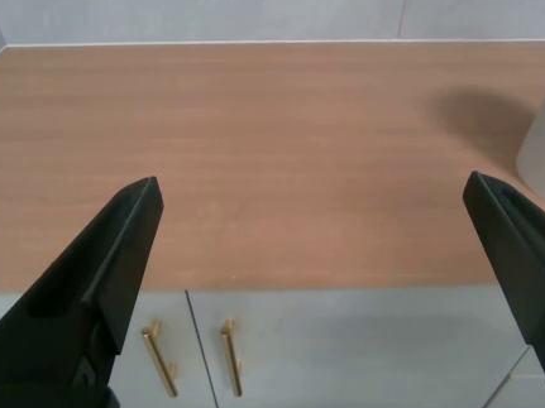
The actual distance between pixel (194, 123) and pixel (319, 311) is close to 31.1 centimetres.
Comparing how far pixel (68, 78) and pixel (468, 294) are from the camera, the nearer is pixel (468, 294).
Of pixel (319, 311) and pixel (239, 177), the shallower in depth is pixel (319, 311).
